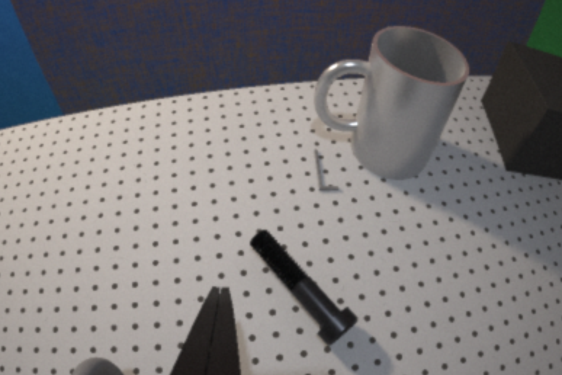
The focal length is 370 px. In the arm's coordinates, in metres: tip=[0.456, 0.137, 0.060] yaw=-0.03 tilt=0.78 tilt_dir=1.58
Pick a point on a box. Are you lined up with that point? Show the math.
Box: pixel (540, 114)
Spot straight below the gripper: (235, 342)
Gap right in the picture ~ 0.246 m
Gap up in the picture ~ 0.131 m
Picture right, in the arm's axes = (cos(yaw), sin(yaw)) = (cos(-0.03), sin(-0.03)) = (1.000, -0.030)
Picture up, in the arm's axes = (-sin(yaw), cos(yaw)) = (0.030, 1.000)
Move = gap right * picture right + gap up * picture up = 0.246 * (1.000, -0.030) + 0.131 * (0.030, 1.000) = (0.250, 0.124) m
Goal = tip + move = (0.456, 0.137) + (0.250, 0.124) = (0.706, 0.261) m
Length of the move = sqrt(0.250**2 + 0.124**2) = 0.279 m
Lined up (within 0.02 m)? 0.279 >= 0.02, so no
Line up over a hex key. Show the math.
Hex key: pixel (318, 175)
Spot straight below the gripper: (235, 342)
Gap right in the picture ~ 0.063 m
Gap up in the picture ~ 0.125 m
Picture right, in the arm's axes = (cos(yaw), sin(yaw)) = (cos(-0.03), sin(-0.03)) = (1.000, -0.030)
Picture up, in the arm's axes = (-sin(yaw), cos(yaw)) = (0.030, 1.000)
Move = gap right * picture right + gap up * picture up = 0.063 * (1.000, -0.030) + 0.125 * (0.030, 1.000) = (0.067, 0.123) m
Goal = tip + move = (0.456, 0.137) + (0.067, 0.123) = (0.523, 0.260) m
Length of the move = sqrt(0.067**2 + 0.123**2) = 0.140 m
Lined up to begin with (within 0.02 m)? 0.140 >= 0.02, so no
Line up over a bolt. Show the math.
Bolt: pixel (304, 288)
Spot straight below the gripper: (235, 342)
Gap right in the picture ~ 0.042 m
Gap up in the picture ~ 0.027 m
Picture right, in the arm's axes = (cos(yaw), sin(yaw)) = (cos(-0.03), sin(-0.03)) = (1.000, -0.030)
Picture up, in the arm's axes = (-sin(yaw), cos(yaw)) = (0.030, 1.000)
Move = gap right * picture right + gap up * picture up = 0.042 * (1.000, -0.030) + 0.027 * (0.030, 1.000) = (0.043, 0.026) m
Goal = tip + move = (0.456, 0.137) + (0.043, 0.026) = (0.499, 0.163) m
Length of the move = sqrt(0.043**2 + 0.026**2) = 0.050 m
Lined up to begin with (within 0.02 m)? 0.050 >= 0.02, so no
